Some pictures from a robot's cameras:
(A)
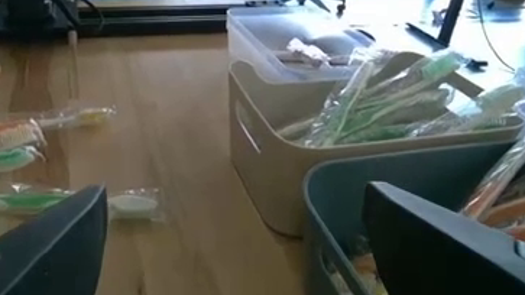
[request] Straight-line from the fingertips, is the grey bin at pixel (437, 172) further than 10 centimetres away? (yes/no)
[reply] Yes
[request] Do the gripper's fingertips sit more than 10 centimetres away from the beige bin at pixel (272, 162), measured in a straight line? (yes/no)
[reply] Yes
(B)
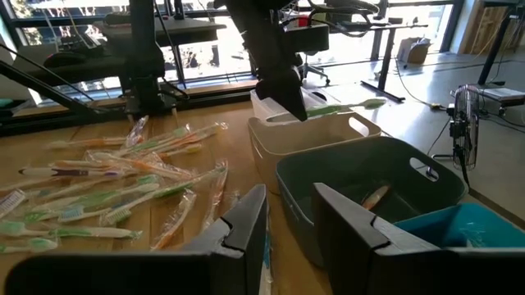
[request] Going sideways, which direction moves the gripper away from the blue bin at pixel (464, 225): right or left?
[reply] Left
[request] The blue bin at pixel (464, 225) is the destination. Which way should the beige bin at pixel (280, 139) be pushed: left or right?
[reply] Right
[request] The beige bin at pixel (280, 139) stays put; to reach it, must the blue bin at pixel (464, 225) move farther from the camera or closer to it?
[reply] Farther
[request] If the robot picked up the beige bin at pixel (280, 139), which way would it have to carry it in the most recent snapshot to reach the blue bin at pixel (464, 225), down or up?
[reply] Down
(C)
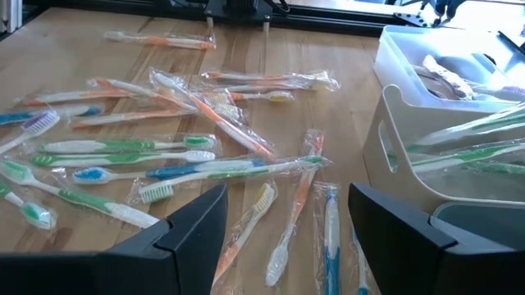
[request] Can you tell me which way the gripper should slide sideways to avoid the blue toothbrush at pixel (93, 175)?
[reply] Right
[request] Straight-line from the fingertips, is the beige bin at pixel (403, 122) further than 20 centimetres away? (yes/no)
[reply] Yes
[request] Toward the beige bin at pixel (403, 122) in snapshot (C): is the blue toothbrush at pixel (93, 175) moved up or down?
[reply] Up
